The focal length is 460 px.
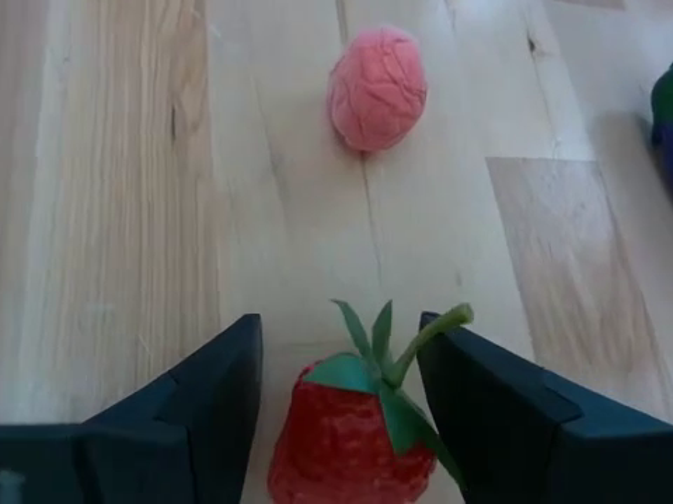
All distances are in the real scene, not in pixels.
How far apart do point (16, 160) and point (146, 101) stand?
0.036 meters

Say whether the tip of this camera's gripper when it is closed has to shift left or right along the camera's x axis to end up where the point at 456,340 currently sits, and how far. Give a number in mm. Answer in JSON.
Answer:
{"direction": "right", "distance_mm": 23}

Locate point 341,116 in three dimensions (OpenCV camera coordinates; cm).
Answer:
(0.1, -3.8, 12.7)

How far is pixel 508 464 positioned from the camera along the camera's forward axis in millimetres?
70

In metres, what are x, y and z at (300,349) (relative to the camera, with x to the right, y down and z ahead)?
(-0.009, 0.024, 0.112)

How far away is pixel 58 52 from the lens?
0.117 m

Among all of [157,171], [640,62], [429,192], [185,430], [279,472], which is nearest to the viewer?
[185,430]

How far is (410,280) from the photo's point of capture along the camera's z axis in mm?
128

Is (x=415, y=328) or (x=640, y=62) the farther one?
(x=640, y=62)

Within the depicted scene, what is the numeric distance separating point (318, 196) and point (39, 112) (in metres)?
0.076

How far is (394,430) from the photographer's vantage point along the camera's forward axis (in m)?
0.086

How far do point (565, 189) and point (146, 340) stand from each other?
0.457ft

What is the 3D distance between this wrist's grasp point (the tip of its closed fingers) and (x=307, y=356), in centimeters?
1.0

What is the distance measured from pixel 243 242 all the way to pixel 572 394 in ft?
0.259

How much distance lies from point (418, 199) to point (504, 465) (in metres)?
0.082

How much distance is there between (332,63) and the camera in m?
0.145

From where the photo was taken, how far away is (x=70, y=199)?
10.6cm

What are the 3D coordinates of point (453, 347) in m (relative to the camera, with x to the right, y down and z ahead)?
(0.022, 0.018, 0.088)

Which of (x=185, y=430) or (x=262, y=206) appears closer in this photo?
(x=185, y=430)

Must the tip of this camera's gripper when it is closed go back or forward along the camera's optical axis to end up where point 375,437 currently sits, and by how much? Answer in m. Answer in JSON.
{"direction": "back", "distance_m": 0.025}

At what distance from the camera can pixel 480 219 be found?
0.143 m

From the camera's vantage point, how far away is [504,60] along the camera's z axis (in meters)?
0.170

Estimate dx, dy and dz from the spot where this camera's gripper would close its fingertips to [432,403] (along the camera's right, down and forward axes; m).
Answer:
(0.020, 0.012, -0.011)

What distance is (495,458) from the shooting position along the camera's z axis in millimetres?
74

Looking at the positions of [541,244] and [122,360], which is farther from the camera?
[541,244]

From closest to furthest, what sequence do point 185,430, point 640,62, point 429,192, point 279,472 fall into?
point 185,430, point 279,472, point 429,192, point 640,62

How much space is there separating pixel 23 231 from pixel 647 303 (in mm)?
181
